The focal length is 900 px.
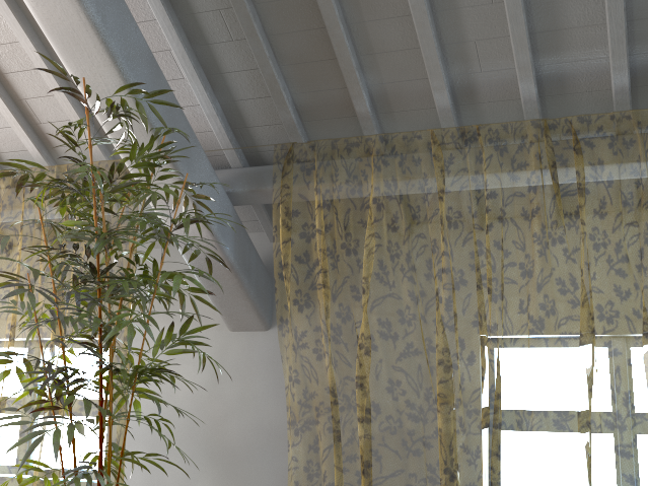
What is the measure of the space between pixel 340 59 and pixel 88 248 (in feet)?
5.41

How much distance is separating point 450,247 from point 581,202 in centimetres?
450

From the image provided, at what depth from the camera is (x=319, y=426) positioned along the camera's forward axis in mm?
10440

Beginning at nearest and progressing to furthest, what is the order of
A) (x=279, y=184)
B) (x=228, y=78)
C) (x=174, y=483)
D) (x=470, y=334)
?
(x=228, y=78)
(x=174, y=483)
(x=470, y=334)
(x=279, y=184)

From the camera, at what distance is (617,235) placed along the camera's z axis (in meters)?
10.2

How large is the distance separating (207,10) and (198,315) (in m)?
1.58

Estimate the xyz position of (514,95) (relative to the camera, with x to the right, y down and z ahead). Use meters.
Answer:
(0.97, -0.75, 4.63)

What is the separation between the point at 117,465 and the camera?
396 centimetres

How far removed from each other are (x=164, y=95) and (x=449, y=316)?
269 inches

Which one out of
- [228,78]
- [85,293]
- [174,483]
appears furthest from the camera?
[174,483]

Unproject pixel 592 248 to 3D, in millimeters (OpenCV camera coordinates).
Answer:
(3004, 49, 10330)

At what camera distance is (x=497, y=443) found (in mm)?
14086

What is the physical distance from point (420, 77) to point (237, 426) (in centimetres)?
246

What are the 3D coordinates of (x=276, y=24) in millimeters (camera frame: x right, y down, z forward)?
(-240, -1103, 4493)

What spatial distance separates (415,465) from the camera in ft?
34.2

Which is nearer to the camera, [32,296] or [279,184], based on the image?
[32,296]

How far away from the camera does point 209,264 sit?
4.06 meters

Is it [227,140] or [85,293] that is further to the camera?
[227,140]

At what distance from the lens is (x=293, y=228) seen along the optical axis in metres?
12.1

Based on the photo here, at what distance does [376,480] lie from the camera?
413 inches

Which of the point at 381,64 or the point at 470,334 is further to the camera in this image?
the point at 470,334

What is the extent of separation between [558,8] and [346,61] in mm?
1041

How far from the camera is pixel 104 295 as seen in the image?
3632mm
